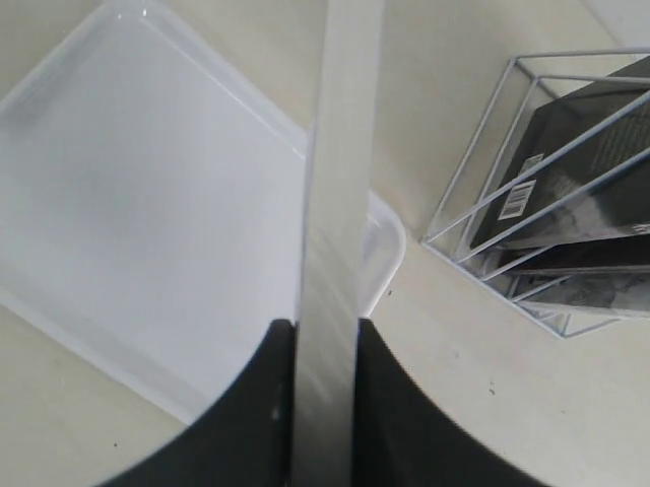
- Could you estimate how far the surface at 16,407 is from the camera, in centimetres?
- Looks like 28.3 centimetres.
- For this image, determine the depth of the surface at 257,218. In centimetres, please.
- It's about 34.6 centimetres away.
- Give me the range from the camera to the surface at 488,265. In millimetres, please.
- The camera is 415 millimetres from the surface at 488,265.
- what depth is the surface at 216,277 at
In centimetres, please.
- The surface at 216,277 sits about 33.2 centimetres away.
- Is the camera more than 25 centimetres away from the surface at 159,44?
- Yes
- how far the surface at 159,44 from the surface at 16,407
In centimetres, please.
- roughly 23.6 centimetres
